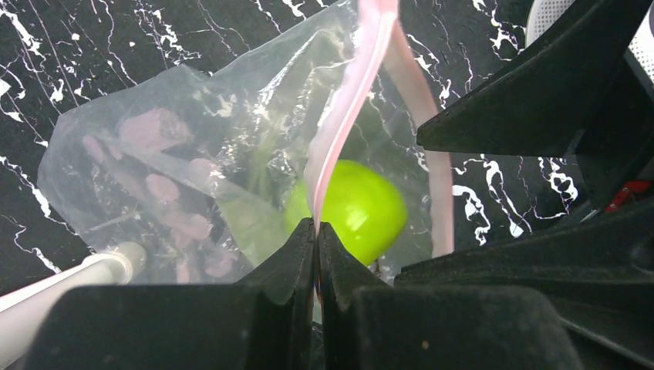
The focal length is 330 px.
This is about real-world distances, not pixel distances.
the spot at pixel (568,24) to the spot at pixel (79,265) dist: 37.9 centimetres
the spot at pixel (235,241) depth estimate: 32.2 centimetres
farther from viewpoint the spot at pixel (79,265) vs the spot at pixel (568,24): the spot at pixel (79,265)
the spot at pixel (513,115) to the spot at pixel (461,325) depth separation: 12.9 centimetres
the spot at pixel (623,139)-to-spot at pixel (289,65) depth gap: 18.4 centimetres
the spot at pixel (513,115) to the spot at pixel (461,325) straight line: 15.9 centimetres
